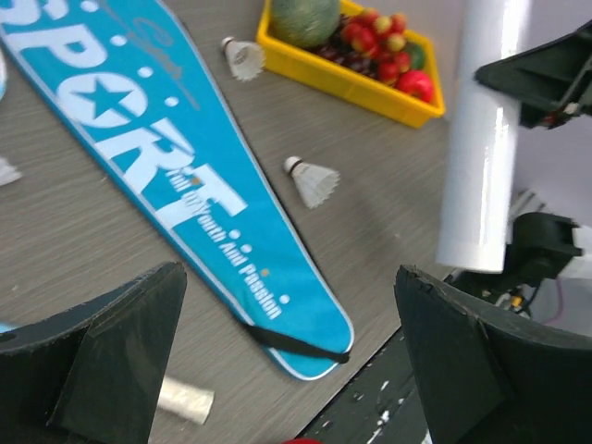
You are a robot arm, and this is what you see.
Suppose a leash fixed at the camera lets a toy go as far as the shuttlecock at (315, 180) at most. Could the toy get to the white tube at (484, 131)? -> yes
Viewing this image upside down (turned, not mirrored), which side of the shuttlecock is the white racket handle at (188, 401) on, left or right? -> right
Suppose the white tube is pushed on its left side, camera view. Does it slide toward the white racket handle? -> no
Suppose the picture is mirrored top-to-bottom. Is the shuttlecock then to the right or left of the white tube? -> left
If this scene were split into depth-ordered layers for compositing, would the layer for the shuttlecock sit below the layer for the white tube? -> yes
